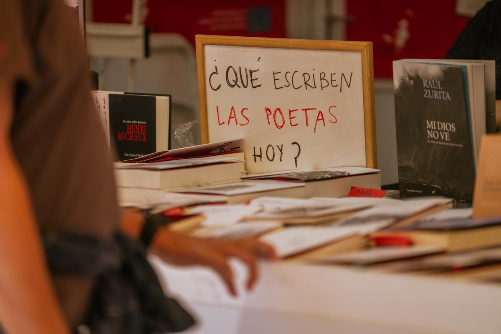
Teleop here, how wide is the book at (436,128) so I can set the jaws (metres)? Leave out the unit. 0.15
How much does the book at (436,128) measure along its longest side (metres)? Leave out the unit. 0.22
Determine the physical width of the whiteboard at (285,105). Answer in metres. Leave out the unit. 0.33
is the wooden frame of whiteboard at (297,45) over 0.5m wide no
